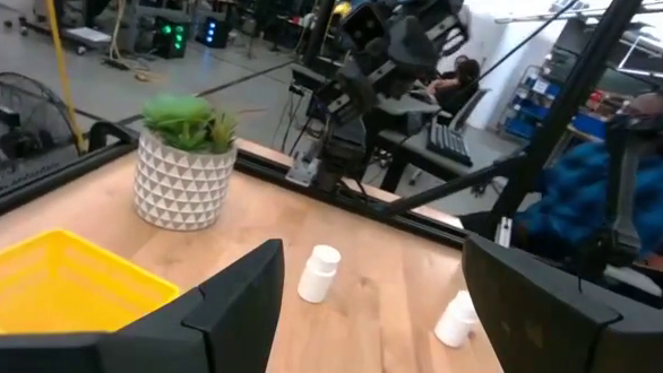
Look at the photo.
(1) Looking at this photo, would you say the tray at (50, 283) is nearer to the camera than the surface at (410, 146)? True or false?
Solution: True.
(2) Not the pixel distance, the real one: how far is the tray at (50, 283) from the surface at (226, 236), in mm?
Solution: 228 millimetres or so.
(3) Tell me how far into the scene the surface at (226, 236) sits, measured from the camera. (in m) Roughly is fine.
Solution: Depth: 0.56 metres.
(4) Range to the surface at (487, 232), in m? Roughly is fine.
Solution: Close to 0.80 metres.
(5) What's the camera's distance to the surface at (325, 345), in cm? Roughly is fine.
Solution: About 44 centimetres.
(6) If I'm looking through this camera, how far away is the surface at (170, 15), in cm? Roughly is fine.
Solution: About 449 centimetres.
